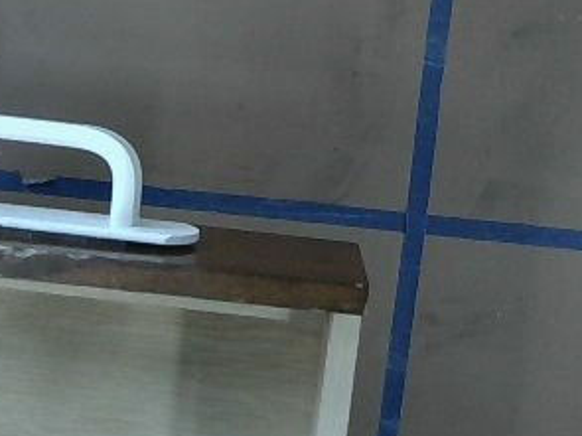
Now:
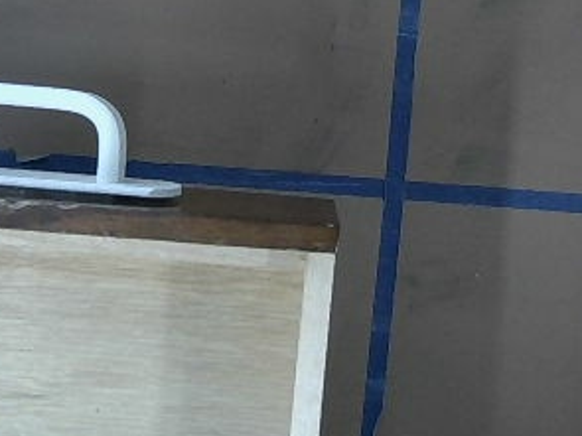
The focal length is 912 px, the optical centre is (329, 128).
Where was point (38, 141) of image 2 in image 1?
[46, 164]
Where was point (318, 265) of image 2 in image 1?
[343, 324]
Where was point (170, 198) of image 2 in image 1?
[186, 245]
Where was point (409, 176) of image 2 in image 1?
[430, 210]
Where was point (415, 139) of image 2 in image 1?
[439, 171]
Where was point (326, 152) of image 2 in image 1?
[346, 183]
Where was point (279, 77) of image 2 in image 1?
[299, 104]
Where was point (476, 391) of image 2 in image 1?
[495, 434]
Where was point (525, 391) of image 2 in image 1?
out of view
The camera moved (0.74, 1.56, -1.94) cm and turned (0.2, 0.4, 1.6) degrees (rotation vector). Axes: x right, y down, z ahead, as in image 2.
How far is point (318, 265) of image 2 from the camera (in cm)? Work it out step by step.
Match in image 1: (343, 324)
Lens distortion: small
With the camera's turn undone = (343, 324) rotated by (-0.2, -0.4, -1.6) degrees = (342, 327)
Disparity in y = 327 − 265 = 62 px
Pixels from centre = 327 − 128 = 199 px
Depth = (focal length × move down − pixels from centre × move ahead) / disparity = (912 × 1.56 − 199 × (-1.94)) / 62 = (1422.72 − (-386.06)) / 62 = 1808.78 / 62 = 29.2 cm
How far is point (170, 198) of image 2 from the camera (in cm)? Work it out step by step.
Match in image 1: (186, 245)
Lens distortion: small
With the camera's turn undone = (186, 245) rotated by (-0.2, -0.4, -1.6) degrees = (183, 252)
Disparity in y = 252 − 198 = 54 px
Pixels from centre = 252 − 128 = 124 px
Depth = (focal length × move down − pixels from centre × move ahead) / disparity = (912 × 1.56 − 124 × (-1.94)) / 54 = (1422.72 − (-240.56)) / 54 = 1663.28 / 54 = 30.8 cm
